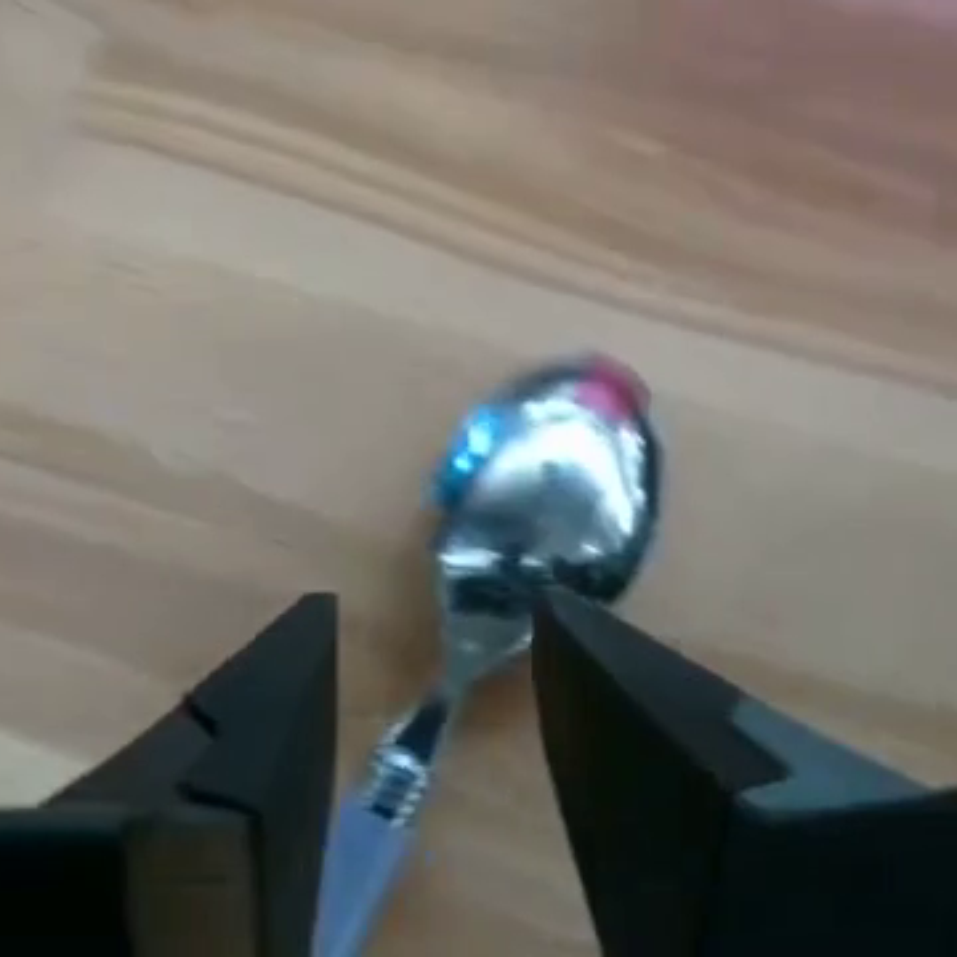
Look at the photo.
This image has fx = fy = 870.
The left/right gap between the gripper fingers and the spoon measures 2.0 cm to the right.
From the hand camera's perspective, the spoon is offset from the gripper centerline by 0.5 cm up.
Moving straight along its axis, the tool tip reaches the level of the spoon after 3.4 cm.
